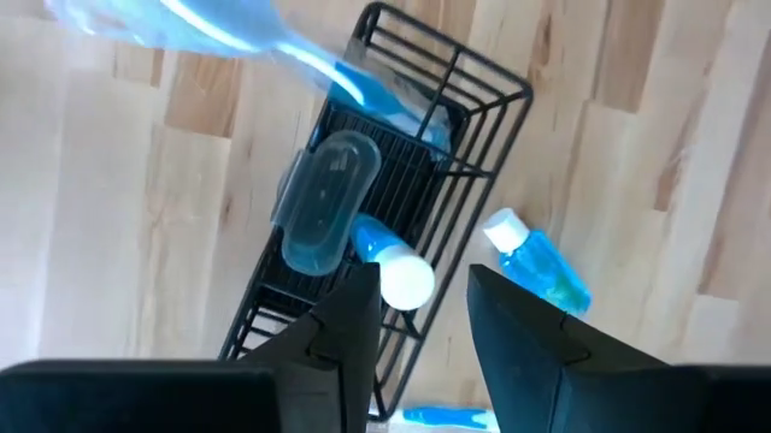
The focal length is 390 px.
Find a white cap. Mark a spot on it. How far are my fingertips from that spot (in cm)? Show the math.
Where the fingertips would meet: pixel (424, 287), depth ≈ 11.0 cm
White cap: pixel (507, 232), depth ≈ 25.1 cm
Forward = object depth - fingertip depth = 25.1 - 11.0 = 14.1 cm
Right of the fingertips ≈ 6.7 cm
Down from the fingertips ≈ -1.1 cm
Total distance = sqrt(forward^2 + right^2 + down^2) = sqrt(14.1^2 + 6.7^2 + (-1.1)^2) = 15.6 cm
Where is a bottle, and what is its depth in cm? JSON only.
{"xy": [534, 265], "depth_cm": 25.6}
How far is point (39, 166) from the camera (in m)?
0.221
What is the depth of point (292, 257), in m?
0.165
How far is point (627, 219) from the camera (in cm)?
28.5
